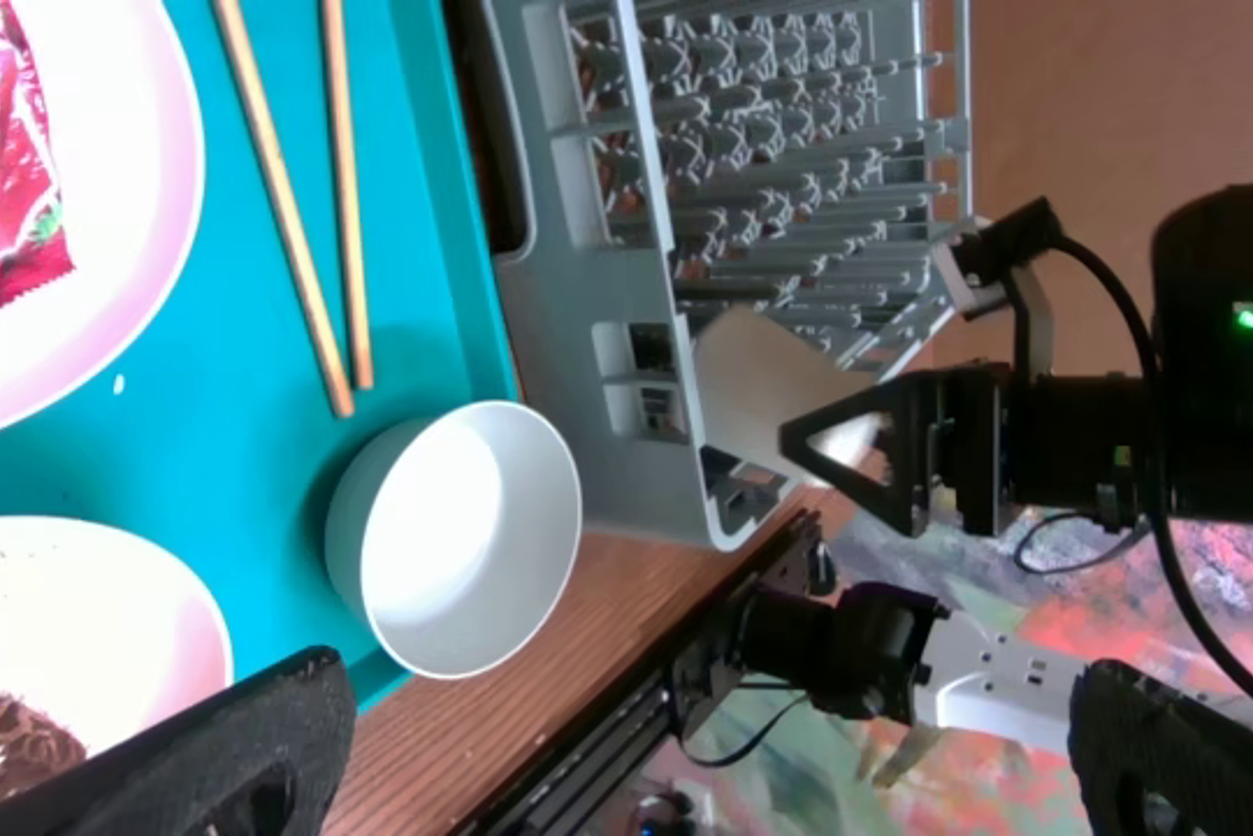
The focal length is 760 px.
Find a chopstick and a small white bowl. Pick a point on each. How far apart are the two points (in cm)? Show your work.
Chopstick: pixel (251, 94), depth: about 26.5 cm
Small white bowl: pixel (458, 502), depth: about 36.4 cm
Difference in the image plane: about 16.1 cm
Depth difference = 36.4 - 26.5 = 9.9 cm
Distance = sqrt(difference in the image plane^2 + depth difference^2) = sqrt(16.1^2 + 9.9^2) = 18.9 cm
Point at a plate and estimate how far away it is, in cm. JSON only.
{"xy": [105, 47], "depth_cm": 22.5}
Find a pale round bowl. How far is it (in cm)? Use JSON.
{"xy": [100, 642], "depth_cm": 23.8}
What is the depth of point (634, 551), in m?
0.493
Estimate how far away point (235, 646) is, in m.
0.285
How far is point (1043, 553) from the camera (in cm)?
100.7
